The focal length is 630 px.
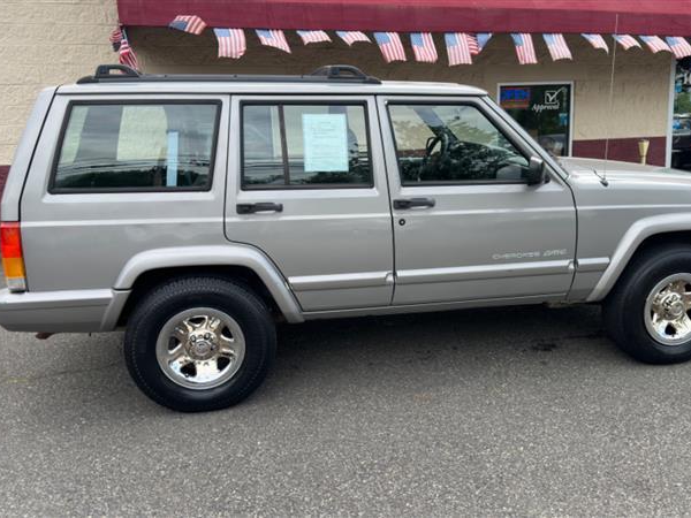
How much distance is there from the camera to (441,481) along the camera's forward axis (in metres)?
2.97

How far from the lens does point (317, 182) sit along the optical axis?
146 inches

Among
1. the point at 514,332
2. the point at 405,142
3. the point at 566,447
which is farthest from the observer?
the point at 514,332

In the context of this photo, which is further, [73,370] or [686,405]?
[73,370]

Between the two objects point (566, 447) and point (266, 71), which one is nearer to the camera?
point (566, 447)

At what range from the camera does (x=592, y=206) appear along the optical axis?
3.90 m

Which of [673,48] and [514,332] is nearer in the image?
[514,332]

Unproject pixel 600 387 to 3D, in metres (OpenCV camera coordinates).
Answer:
(1.59, 0.80, 3.84)

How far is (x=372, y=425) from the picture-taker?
3.53 meters

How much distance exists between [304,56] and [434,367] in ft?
19.1

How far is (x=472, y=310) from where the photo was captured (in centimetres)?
531

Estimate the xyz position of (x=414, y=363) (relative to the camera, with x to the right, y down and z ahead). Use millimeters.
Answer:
(473, 718, 4318)

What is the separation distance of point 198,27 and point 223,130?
4054 mm

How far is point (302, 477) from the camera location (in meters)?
3.07

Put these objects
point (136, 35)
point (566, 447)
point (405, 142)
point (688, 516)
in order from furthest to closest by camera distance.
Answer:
1. point (136, 35)
2. point (405, 142)
3. point (566, 447)
4. point (688, 516)

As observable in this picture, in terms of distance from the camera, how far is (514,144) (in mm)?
3880

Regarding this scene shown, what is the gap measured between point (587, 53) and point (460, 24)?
9.88 feet

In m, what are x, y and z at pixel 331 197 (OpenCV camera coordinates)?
(-0.08, -0.36, 3.67)

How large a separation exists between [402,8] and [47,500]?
6659 mm

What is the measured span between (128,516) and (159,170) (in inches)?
70.7

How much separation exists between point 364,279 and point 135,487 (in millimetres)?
1634

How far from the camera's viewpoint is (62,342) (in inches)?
198

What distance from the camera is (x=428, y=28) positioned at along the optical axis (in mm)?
7836
